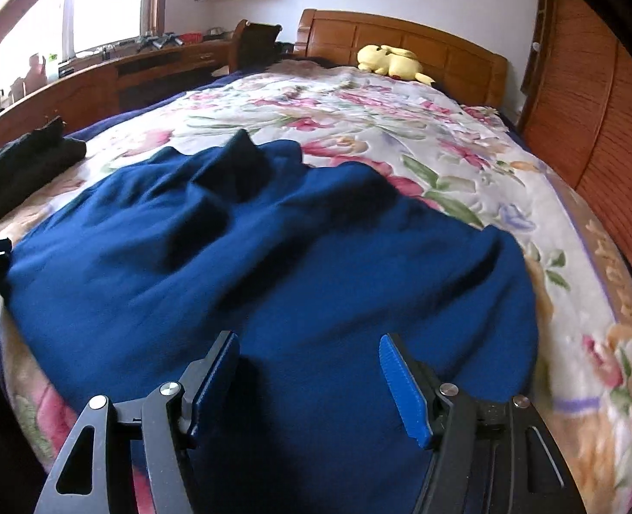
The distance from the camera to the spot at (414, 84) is 1.175 metres.
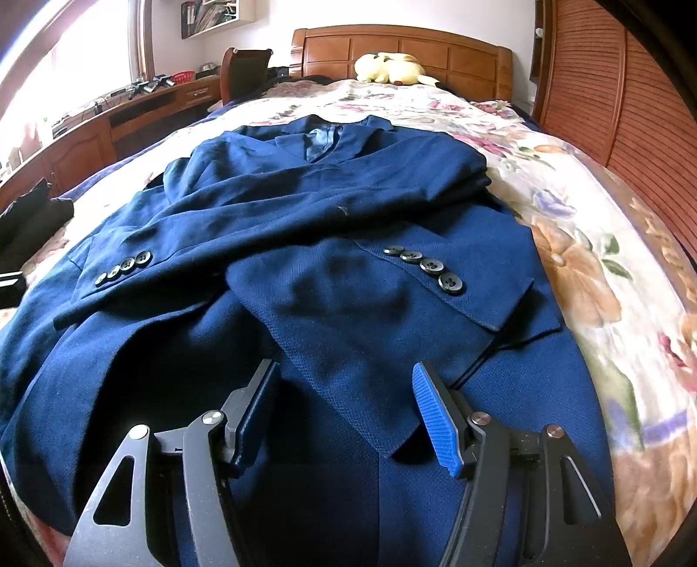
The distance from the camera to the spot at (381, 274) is 0.146 metres.
